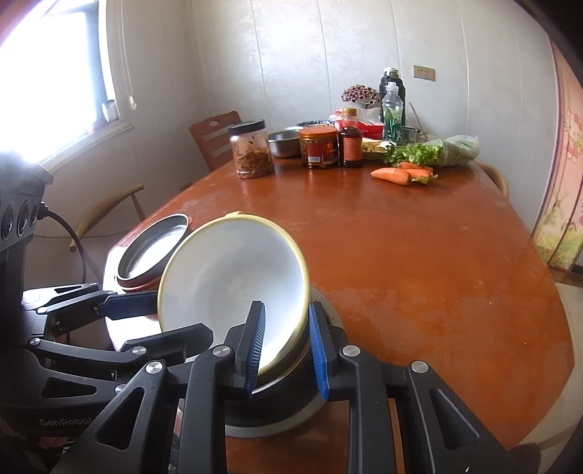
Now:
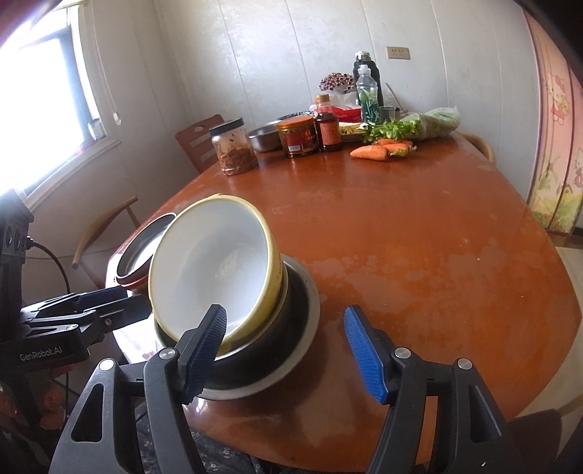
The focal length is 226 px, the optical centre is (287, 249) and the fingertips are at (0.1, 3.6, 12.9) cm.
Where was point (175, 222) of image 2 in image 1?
[194, 235]
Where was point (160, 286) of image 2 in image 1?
[170, 301]
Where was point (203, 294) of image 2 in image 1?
[213, 315]
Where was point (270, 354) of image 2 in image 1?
[292, 398]
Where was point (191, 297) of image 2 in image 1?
[202, 318]
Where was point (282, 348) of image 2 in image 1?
[305, 391]
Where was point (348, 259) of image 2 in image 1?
[368, 292]
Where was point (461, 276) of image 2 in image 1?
[473, 320]
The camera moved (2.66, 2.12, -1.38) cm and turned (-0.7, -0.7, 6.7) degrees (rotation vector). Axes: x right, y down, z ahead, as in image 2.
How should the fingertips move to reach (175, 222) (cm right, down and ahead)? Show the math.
Same point in image 1: (194, 235)
Lens distortion: too large to triangulate
Depth by eye ~ 17.5 cm
Right of the camera ~ -9.6 cm
Down from the camera ~ -2.3 cm
Offset = (right, down, depth) - fingertips = (-9.6, -2.3, 17.5) - (0.1, 3.6, 12.9) = (-9.7, -5.9, 4.6) cm
Between the fingers? no
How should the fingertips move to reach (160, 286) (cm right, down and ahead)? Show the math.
Same point in image 1: (170, 301)
Lens distortion: too large to triangulate
Depth by eye ~ 16.4 cm
Right of the camera ~ -10.6 cm
Down from the camera ~ 3.1 cm
Offset = (right, down, depth) - fingertips = (-10.6, 3.1, 16.4) - (0.1, 3.6, 12.9) = (-10.7, -0.5, 3.5) cm
Between the fingers? no
